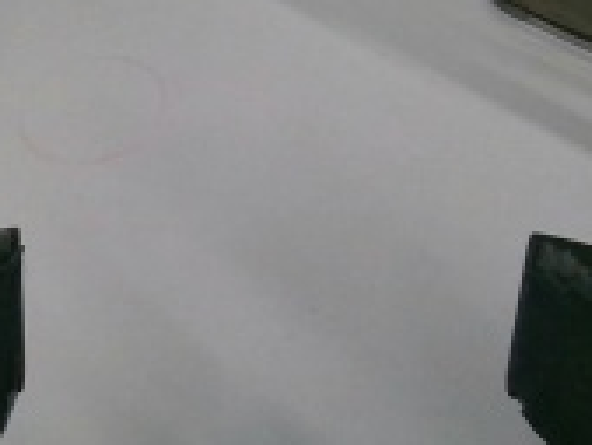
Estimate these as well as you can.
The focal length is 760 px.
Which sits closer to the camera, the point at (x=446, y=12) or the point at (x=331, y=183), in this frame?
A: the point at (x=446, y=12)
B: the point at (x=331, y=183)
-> B
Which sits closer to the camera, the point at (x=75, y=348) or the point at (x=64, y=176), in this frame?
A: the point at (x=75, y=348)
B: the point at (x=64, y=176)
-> A
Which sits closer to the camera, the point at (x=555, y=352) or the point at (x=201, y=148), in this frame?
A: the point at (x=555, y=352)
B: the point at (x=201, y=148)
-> A
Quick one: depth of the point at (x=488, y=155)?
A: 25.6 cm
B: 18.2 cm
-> B
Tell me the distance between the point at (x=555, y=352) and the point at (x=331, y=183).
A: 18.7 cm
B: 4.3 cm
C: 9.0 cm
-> C
